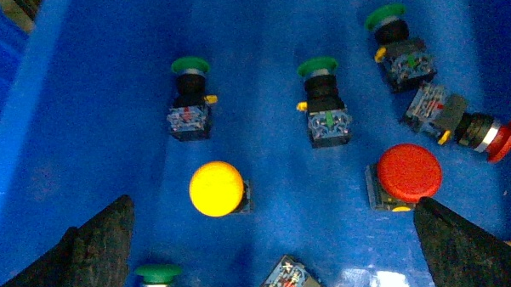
> What lateral offset do the fingertips have to make up to be aligned with the yellow button near column 218, row 188, in inches? Use a full sentence.
I need to move sideways to line up with the yellow button near column 218, row 188, and the move is 0.9 inches left.
> What is the forward (approach-axis) distance from the jaw tips to the yellow button near column 218, row 188, in inches? Use a full sentence.
Depth-wise, along the approach, the yellow button near column 218, row 188 lies in front of the fingers by 4.0 inches.
